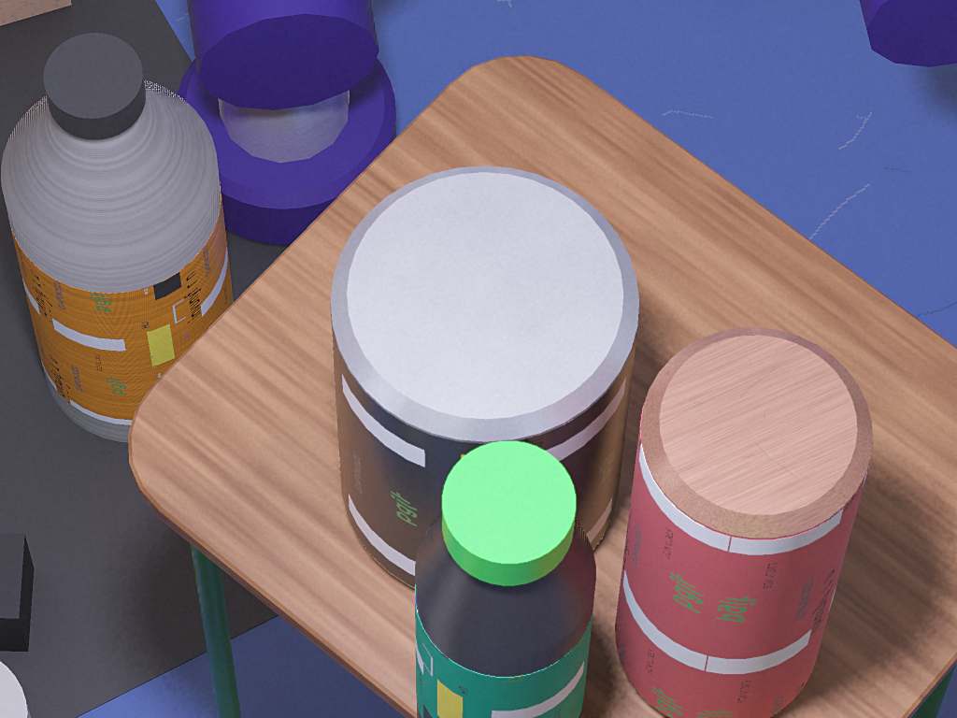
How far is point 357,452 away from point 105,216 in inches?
9.56

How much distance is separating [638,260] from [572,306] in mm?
132

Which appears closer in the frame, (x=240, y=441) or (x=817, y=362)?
(x=817, y=362)

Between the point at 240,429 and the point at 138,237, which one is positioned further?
the point at 138,237

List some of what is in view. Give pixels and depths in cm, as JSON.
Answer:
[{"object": "bottle", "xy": [504, 591], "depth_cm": 80.0}]

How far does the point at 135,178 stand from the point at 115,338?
80mm

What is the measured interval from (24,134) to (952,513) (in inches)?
13.21

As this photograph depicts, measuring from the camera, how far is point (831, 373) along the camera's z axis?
2.643ft

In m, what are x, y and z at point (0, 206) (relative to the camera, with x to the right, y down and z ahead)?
(-0.171, -0.055, 1.263)

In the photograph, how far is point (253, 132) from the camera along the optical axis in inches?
47.91

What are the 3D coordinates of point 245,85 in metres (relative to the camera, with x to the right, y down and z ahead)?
(-0.077, -0.090, 1.162)

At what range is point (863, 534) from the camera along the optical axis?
0.934 m

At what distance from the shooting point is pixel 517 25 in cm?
129.9

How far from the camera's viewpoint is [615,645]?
91.9 cm

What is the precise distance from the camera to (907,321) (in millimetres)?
962

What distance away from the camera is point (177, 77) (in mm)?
1287

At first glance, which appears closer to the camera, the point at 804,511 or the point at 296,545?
the point at 804,511

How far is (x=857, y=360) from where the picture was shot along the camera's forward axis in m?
0.956
